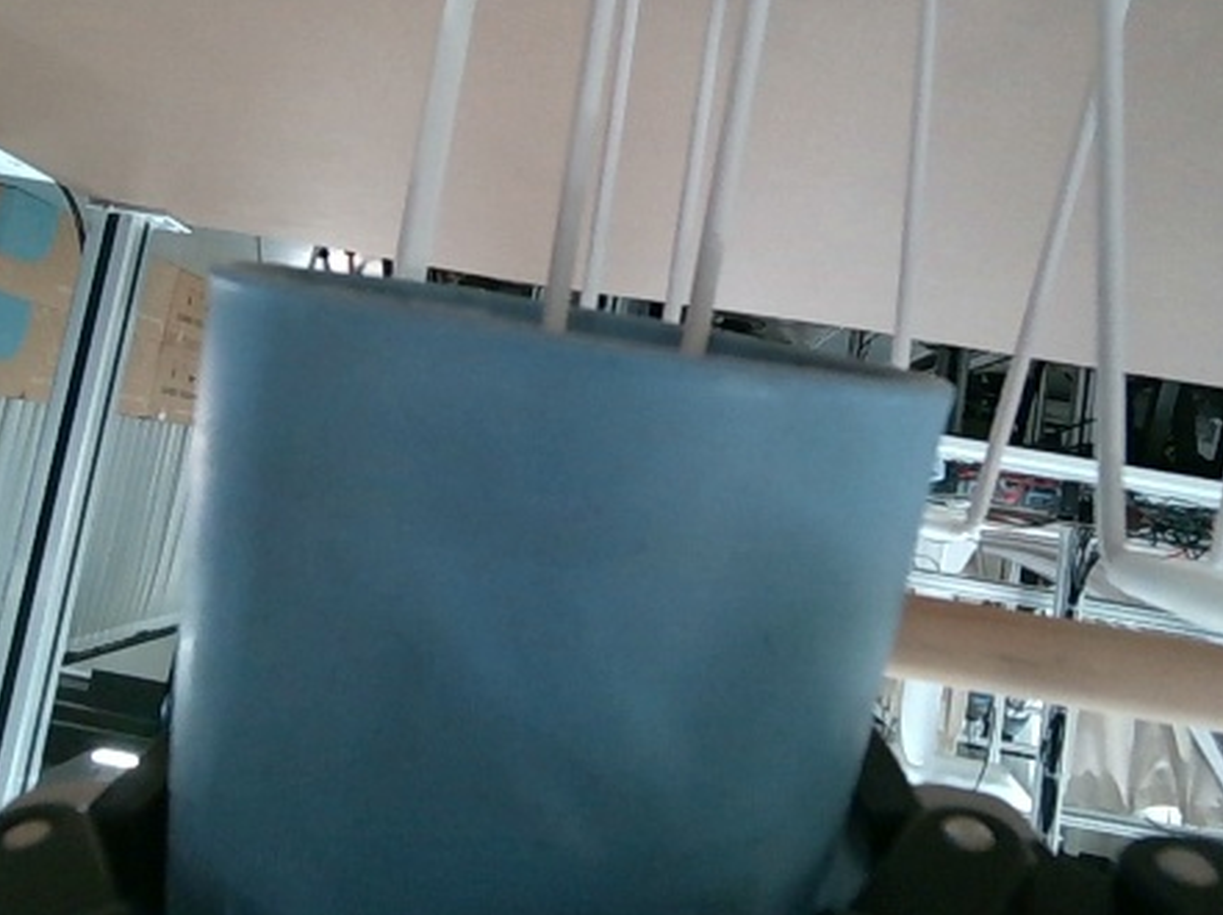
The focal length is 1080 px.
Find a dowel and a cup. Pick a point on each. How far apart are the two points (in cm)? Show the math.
Dowel: at (1171, 669), depth ≈ 16.4 cm
Cup: at (533, 594), depth ≈ 8.6 cm
Offset in the image plane ≈ 9.8 cm
Depth offset = 16.4 - 8.6 = 7.8 cm
Straight-line distance = √(offset in the image plane² + depth offset²) = √(9.8² + 7.8²) = 12.5 cm
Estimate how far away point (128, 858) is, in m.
0.109
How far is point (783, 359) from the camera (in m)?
0.095
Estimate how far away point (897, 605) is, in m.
0.104
